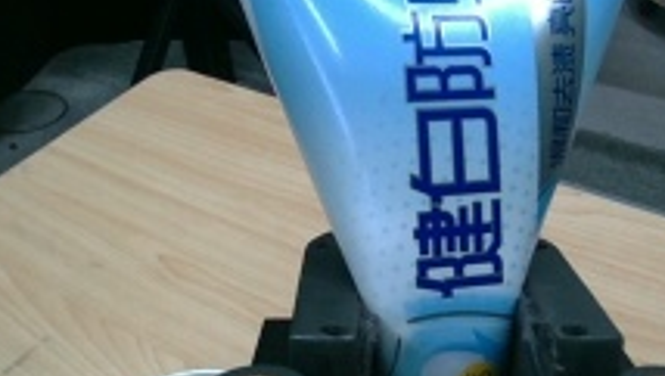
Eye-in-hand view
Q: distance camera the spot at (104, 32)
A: 181 centimeters
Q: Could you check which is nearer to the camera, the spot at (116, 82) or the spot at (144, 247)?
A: The spot at (144, 247)
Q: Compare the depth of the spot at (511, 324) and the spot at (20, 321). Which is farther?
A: The spot at (20, 321)
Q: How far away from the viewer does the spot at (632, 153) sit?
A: 144 centimeters
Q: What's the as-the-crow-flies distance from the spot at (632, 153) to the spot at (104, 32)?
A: 133 centimeters
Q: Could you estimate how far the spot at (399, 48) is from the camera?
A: 8 centimeters
